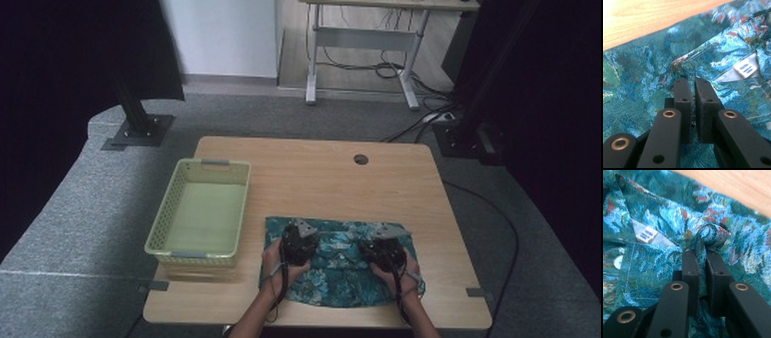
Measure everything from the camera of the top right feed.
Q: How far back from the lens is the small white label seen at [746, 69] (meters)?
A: 0.139 meters or so.
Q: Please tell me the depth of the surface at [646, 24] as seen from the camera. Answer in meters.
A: That's 0.170 meters.
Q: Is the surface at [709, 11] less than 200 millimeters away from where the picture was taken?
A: yes
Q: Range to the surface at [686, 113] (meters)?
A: It's 0.081 meters away.
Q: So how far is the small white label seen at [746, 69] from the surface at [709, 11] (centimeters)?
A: 7.1 centimeters
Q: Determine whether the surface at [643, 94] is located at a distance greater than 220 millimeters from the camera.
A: no
